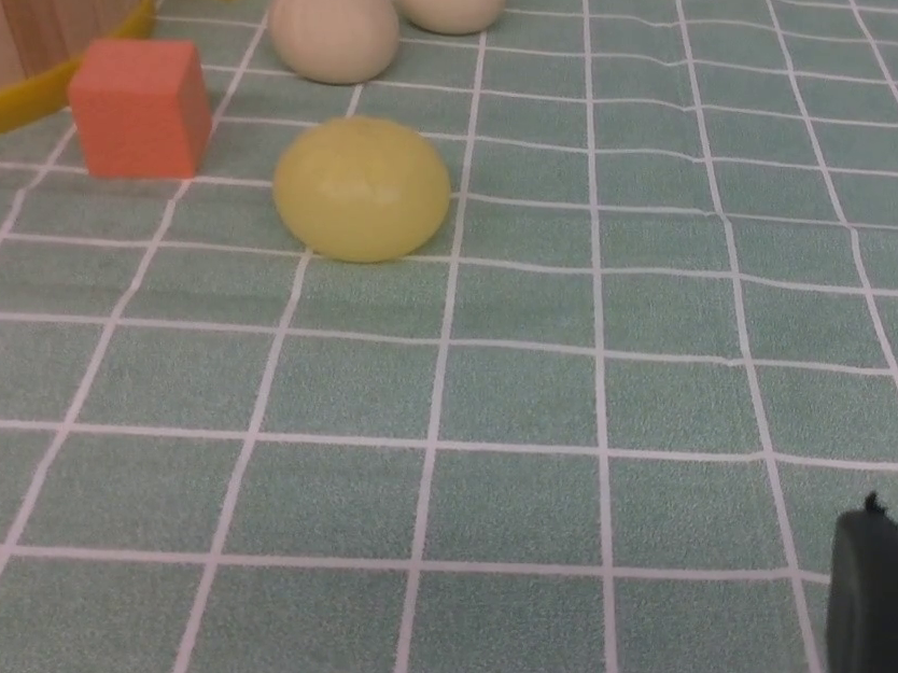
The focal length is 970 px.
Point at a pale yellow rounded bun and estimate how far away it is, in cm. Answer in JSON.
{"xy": [335, 22], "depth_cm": 39.2}
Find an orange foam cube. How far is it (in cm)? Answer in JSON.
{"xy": [138, 92], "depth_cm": 32.5}
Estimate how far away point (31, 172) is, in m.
0.34
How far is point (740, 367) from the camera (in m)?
0.30
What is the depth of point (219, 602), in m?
0.23
